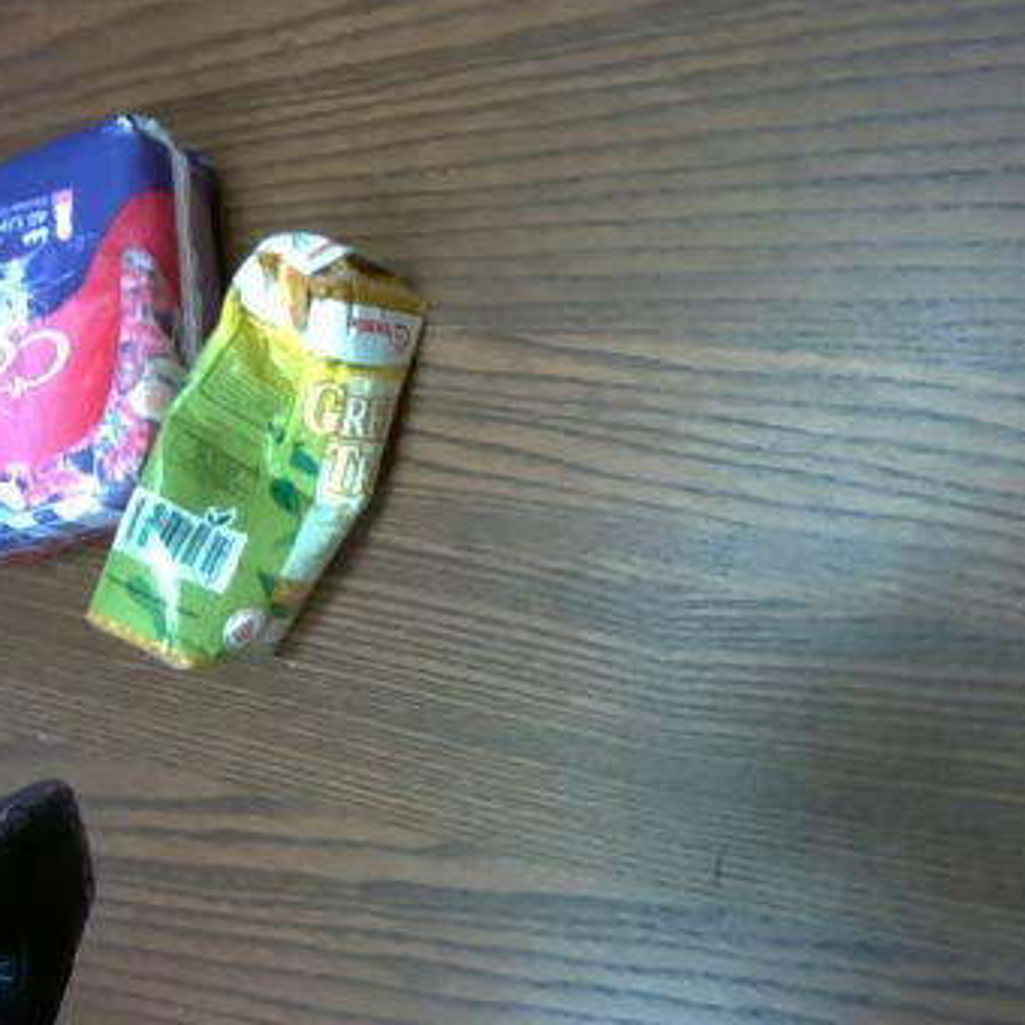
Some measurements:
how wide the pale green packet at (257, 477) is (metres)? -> Approx. 0.064m
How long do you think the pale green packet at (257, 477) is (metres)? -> Approx. 0.131m
